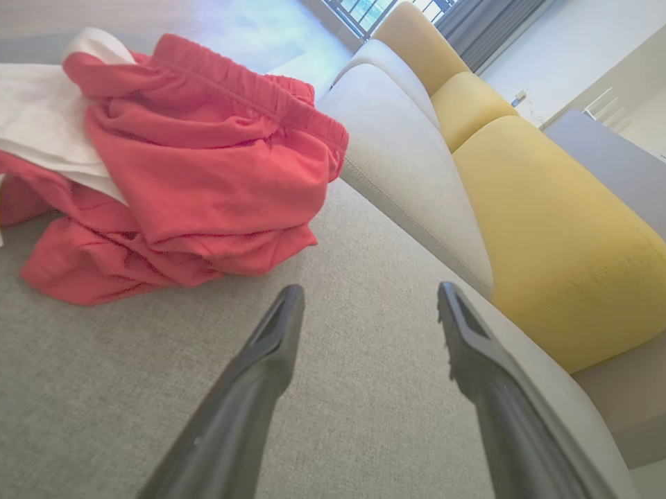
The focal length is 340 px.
Compare the garment near (x=154, y=160) with the spot at (x=662, y=480): which one is closer to the camera? -> The garment near (x=154, y=160).
Less than 1300 mm from the camera: is that where the yellow backrest near (x=548, y=229) is? Yes or no? -> Yes.
From where this photo was taken, how far away is the spot at (x=159, y=242) (mm)? -> It's roughly 165 mm from the lens.
what is distance of the spot at (x=12, y=306) to the camera
Report lengths in mm. -> Maybe 157 mm.
What's the range from the camera to the spot at (x=409, y=425) (mm)? -> Maybe 253 mm.
Quick one: depth of the spot at (x=205, y=159) (mm)? -> 166 mm.
how far is it the yellow backrest near (x=548, y=229) to the garment near (x=154, y=160)
Report lengths in mm. -> 929 mm
